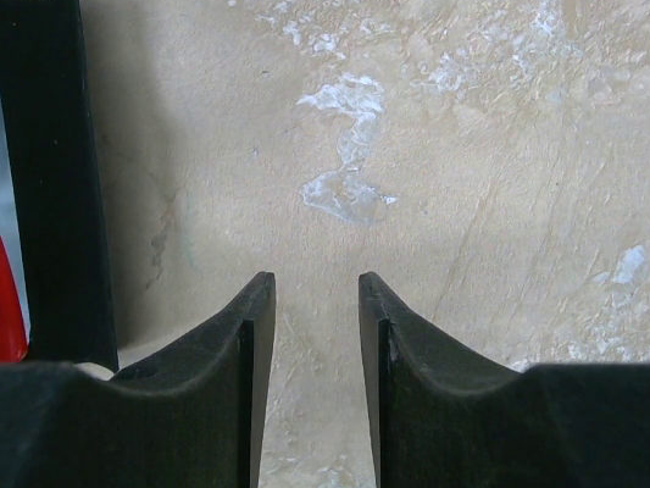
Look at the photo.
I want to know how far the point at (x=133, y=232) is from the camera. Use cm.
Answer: Somewhere near 20.4 cm.
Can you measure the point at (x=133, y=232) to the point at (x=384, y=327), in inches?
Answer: approx 5.6 in
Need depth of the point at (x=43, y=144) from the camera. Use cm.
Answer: 19.7 cm, roughly.
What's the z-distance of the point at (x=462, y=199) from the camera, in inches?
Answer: That's 7.4 in.
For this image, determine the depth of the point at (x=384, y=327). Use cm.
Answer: Looks like 9.9 cm.
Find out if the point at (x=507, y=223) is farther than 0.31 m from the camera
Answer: No.
